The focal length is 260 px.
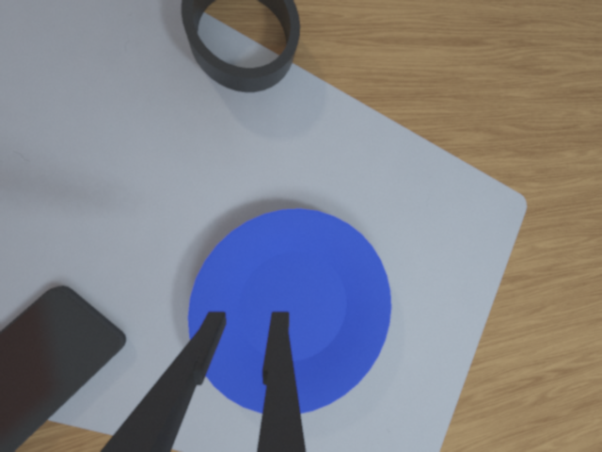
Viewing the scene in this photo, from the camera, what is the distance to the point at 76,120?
20.6 cm

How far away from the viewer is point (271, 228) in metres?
0.223

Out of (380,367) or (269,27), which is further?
(380,367)

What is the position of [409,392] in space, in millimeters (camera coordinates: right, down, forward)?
(112, 171, 269)

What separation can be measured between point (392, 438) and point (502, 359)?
0.498 feet

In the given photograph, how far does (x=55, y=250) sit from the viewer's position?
20.3cm

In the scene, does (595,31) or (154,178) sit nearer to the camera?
(154,178)

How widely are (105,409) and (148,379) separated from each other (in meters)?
0.037

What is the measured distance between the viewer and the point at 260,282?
23.2 centimetres

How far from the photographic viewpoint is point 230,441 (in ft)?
0.763

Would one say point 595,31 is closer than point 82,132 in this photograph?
No

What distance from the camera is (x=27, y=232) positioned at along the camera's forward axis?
0.655 feet

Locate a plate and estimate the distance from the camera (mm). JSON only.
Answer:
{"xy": [305, 284], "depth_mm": 241}

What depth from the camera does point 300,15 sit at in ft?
0.796

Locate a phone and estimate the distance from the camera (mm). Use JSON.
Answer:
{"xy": [50, 360], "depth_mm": 196}

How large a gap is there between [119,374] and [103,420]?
0.124 ft

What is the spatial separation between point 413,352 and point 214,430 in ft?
0.660

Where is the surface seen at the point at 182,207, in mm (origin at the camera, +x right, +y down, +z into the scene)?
(-101, -16, 222)

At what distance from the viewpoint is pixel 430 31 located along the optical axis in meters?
0.271
